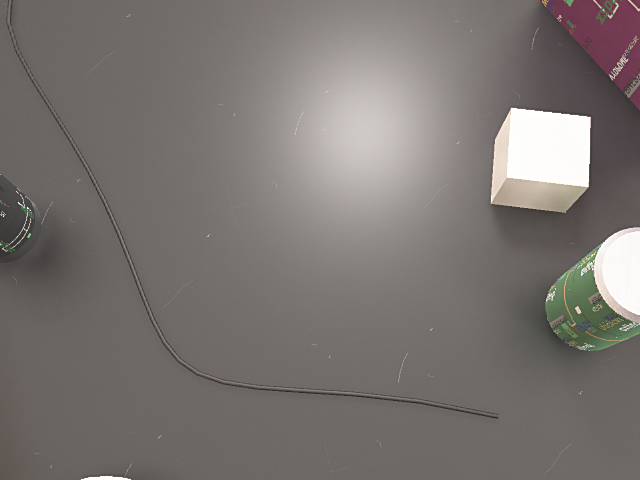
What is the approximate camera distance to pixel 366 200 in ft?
2.056

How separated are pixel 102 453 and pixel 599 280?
15.28 inches

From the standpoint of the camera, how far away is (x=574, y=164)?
1.866ft

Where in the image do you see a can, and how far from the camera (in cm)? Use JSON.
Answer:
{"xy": [599, 295], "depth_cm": 48.2}

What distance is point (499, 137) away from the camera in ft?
2.036

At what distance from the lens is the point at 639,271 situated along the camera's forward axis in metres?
0.480

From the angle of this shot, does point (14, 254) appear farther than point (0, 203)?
Yes

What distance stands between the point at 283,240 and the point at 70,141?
208 millimetres

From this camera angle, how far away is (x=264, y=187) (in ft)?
2.072

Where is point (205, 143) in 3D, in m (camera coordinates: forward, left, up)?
(0.644, 0.101, 0.085)

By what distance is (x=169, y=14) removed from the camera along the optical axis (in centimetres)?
68.3

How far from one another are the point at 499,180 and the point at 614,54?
161 millimetres

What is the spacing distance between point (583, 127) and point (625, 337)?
16.8 cm

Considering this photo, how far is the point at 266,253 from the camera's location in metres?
0.614

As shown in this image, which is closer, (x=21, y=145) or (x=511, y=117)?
(x=511, y=117)

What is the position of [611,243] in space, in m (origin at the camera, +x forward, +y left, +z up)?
(0.486, -0.193, -0.002)

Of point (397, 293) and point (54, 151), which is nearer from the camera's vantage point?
point (397, 293)

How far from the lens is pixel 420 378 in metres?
0.582
